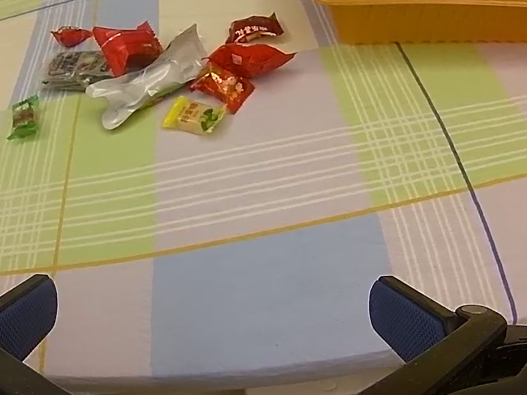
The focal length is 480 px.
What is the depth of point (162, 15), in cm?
47.7
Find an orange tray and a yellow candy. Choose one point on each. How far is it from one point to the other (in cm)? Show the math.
Orange tray: at (439, 20), depth: about 36.3 cm
Yellow candy: at (196, 114), depth: about 36.6 cm
Offset across the image: about 22.2 cm
Depth offset = 36.6 - 36.3 = 0.3 cm
Total distance = sqrt(offset across the image^2 + depth offset^2) = sqrt(22.2^2 + 0.3^2) = 22.2 cm
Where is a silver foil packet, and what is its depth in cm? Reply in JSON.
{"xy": [151, 84], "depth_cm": 38.0}
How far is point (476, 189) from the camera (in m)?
0.295
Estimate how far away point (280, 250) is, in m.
0.294
